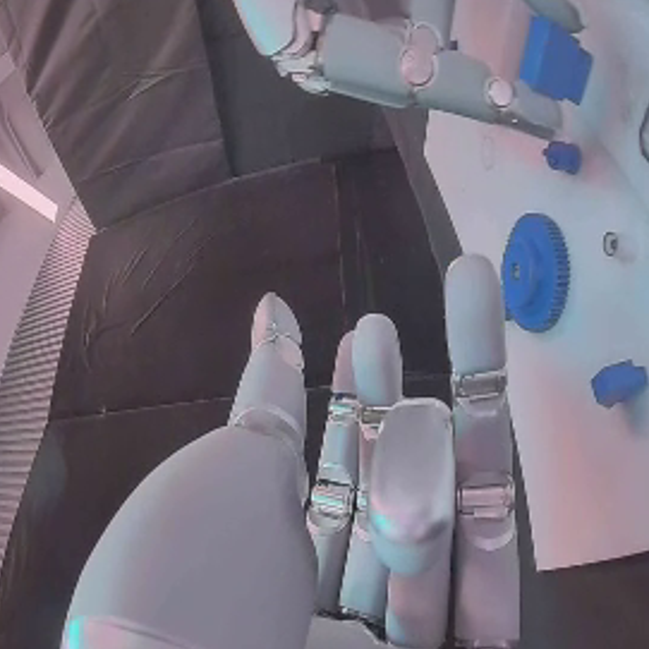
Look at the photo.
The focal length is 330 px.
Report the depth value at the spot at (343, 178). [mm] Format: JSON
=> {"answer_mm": 1150}
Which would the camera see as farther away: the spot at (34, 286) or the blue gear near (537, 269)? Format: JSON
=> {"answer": "spot at (34, 286)"}
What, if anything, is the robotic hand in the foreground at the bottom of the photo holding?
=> Nothing
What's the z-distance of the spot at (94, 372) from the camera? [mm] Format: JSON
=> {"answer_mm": 939}
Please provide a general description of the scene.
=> A pale robotic hand with jointed fingers fills the foreground, and a second robotic hand is visible near the top. To the right is a white work surface with several blue parts, including a toothed gear. Dark sheeting covers much of the background.
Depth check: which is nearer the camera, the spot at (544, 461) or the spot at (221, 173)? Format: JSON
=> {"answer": "spot at (544, 461)"}
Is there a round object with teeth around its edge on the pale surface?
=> Yes, a round blue toothed object is on the pale surface.
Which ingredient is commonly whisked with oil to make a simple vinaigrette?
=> Vinegar
